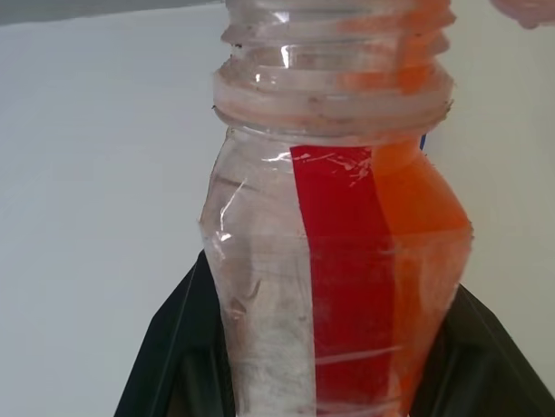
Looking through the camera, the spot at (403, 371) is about 6.5 centimeters away.
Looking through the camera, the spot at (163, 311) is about 6.9 centimeters away.
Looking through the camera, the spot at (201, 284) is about 7.2 centimeters away.
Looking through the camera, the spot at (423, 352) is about 6.6 centimeters away.
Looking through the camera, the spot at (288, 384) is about 6.6 centimeters away.
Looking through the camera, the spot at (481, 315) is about 6.8 centimeters away.
